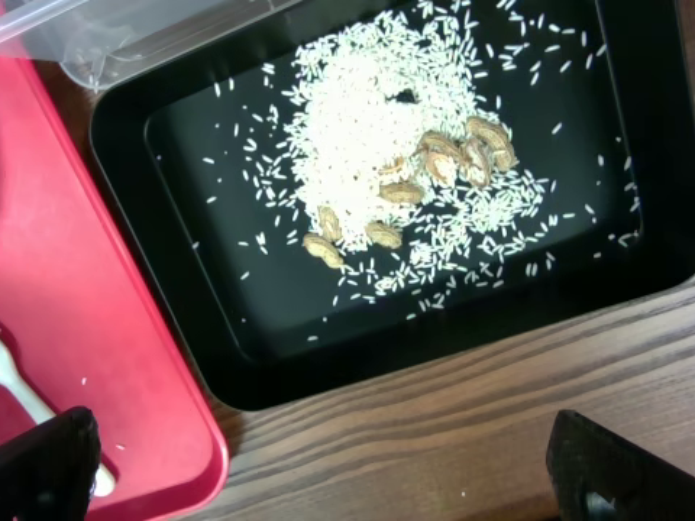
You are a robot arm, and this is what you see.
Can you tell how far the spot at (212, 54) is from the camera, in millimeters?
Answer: roughly 231 mm
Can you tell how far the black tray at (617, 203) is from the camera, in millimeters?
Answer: roughly 264 mm
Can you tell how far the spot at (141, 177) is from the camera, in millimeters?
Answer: roughly 253 mm
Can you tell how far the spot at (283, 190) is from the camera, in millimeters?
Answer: roughly 265 mm
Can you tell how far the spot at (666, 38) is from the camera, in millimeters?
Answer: roughly 211 mm
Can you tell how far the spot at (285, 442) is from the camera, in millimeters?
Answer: roughly 314 mm
